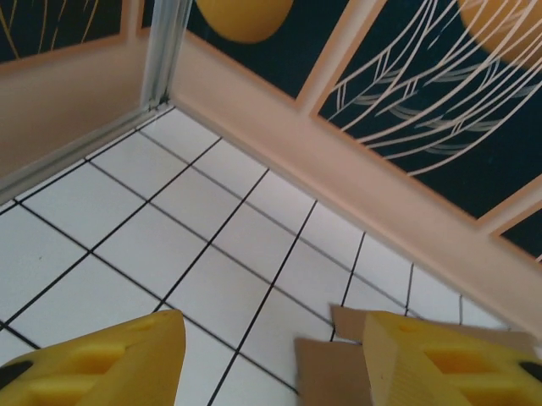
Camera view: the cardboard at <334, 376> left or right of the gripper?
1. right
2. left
1. right
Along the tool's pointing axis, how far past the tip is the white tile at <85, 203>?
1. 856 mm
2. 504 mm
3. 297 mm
3. 297 mm
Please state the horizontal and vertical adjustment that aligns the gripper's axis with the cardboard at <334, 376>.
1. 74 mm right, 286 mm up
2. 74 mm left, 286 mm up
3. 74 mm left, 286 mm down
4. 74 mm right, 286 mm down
4. 74 mm right, 286 mm down
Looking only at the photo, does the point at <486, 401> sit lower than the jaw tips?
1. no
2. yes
2. yes
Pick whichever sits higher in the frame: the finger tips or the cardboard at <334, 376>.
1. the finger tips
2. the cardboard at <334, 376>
1. the finger tips
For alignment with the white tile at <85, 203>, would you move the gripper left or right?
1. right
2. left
2. left
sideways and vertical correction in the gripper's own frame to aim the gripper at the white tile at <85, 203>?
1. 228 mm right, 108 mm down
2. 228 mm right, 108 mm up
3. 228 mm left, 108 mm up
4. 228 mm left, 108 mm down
4. 228 mm left, 108 mm down
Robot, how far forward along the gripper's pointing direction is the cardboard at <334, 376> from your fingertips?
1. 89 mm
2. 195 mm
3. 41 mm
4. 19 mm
2. 195 mm
